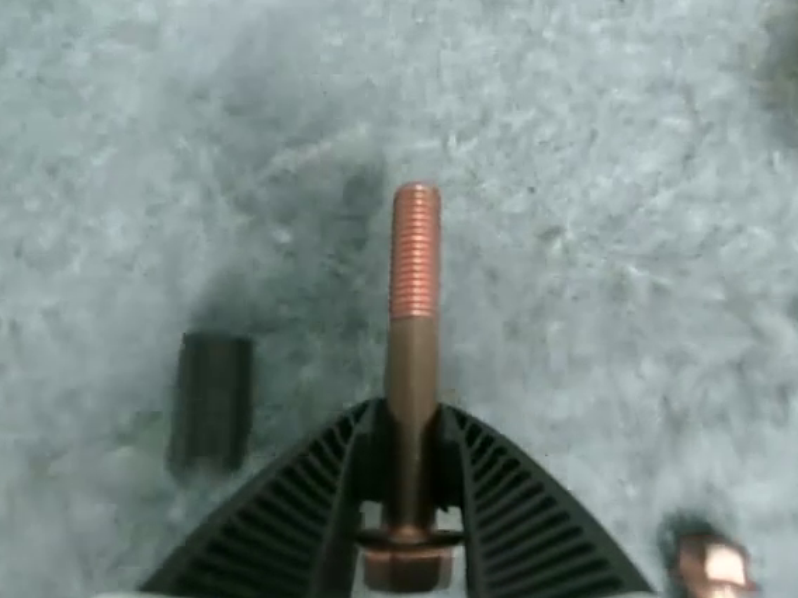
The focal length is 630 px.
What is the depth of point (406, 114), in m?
0.192
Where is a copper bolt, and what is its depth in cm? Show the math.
Pixel: (412, 292)
Opposite edges: (411, 183), (411, 591)
Size in pixels = 591 − 183 = 408 px
Actual size ≈ 8.3 cm
Depth = focal length × actual size / size in pixels = 630 × 8.3 / 408 = 12.8 cm
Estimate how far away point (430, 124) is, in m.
0.190
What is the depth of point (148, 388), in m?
0.174
